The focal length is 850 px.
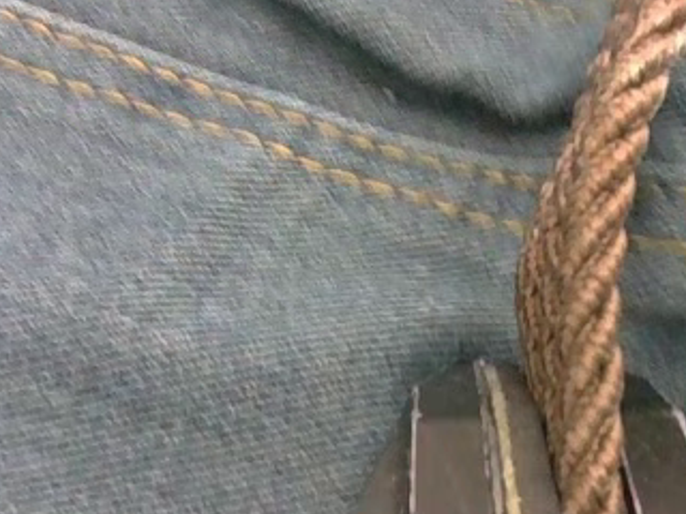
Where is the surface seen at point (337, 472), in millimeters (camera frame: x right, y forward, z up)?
(-1, 87, -22)

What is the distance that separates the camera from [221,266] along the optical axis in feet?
0.317

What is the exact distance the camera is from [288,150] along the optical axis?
102 millimetres

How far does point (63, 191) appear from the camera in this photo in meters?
0.101

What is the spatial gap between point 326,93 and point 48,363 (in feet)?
0.145

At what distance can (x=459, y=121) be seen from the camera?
104mm

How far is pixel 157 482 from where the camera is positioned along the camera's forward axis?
0.279ft

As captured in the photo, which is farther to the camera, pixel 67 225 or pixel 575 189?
pixel 67 225

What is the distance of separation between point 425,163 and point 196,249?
0.028m

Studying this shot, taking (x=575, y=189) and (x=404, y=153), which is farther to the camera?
(x=404, y=153)

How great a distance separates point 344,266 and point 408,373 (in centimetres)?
1.5

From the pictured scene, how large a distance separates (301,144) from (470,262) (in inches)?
0.95

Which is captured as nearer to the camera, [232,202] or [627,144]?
[627,144]

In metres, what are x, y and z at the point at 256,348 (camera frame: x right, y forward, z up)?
(-0.009, 0.091, -0.010)

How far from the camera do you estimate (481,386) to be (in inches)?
2.91

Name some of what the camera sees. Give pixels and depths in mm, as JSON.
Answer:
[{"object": "belt", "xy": [590, 273], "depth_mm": 67}]

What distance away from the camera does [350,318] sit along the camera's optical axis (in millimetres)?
94

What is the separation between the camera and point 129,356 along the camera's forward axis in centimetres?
8.9
